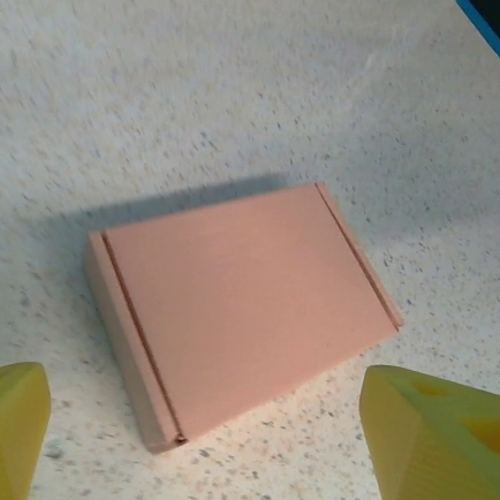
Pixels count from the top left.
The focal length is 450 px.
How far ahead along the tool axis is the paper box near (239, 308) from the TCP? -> Estimated 11.1 cm.
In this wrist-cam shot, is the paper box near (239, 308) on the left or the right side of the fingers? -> Looks like right.
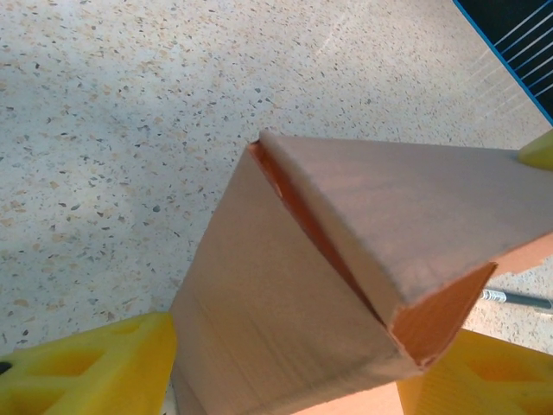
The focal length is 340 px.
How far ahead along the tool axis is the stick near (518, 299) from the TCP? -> Estimated 13.2 cm.
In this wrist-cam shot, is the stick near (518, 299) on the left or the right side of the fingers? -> Looks like right.
